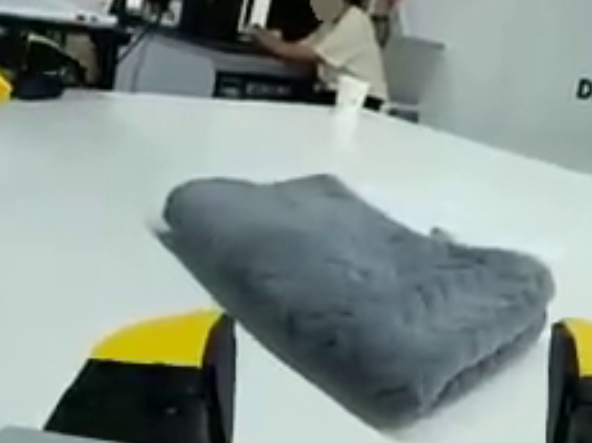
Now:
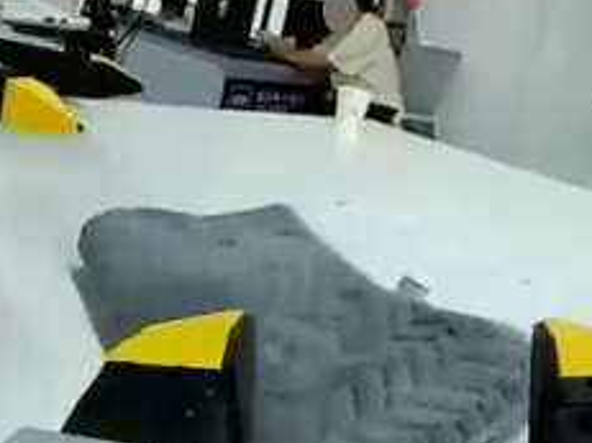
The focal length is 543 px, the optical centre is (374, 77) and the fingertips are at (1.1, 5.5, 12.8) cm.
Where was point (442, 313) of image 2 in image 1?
[472, 249]
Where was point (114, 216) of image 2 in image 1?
[195, 185]
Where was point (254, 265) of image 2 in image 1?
[315, 220]
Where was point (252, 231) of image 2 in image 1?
[308, 194]
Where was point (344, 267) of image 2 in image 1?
[387, 220]
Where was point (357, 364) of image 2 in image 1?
[415, 281]
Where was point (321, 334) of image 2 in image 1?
[381, 263]
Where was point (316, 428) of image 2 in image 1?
[401, 320]
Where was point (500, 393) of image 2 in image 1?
[526, 301]
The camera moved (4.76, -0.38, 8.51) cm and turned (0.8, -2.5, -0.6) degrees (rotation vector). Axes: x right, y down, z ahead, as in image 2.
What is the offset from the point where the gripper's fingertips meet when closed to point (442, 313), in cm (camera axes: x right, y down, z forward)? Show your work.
In image 1: (472, 249)
Lens distortion: too large to triangulate
Estimated depth ≈ 28.6 cm
Right of the camera ≈ 3.8 cm
Down from the camera ≈ 13.5 cm
From the fingertips = (right, down, depth) − fingertips = (3.8, 13.5, 28.6) − (1.1, 5.5, 12.8) = (2.7, 8.0, 15.8) cm
Would closing now pinch that exact spot? no
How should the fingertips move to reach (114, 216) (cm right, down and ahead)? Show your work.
In image 1: (195, 185)
Lens distortion: too large to triangulate
Estimated depth ≈ 31.8 cm
Right of the camera ≈ -17.0 cm
Down from the camera ≈ 9.1 cm
From the fingertips = (right, down, depth) − fingertips = (-17.0, 9.1, 31.8) − (1.1, 5.5, 12.8) = (-18.1, 3.6, 19.0) cm
Would closing now pinch that exact spot? no
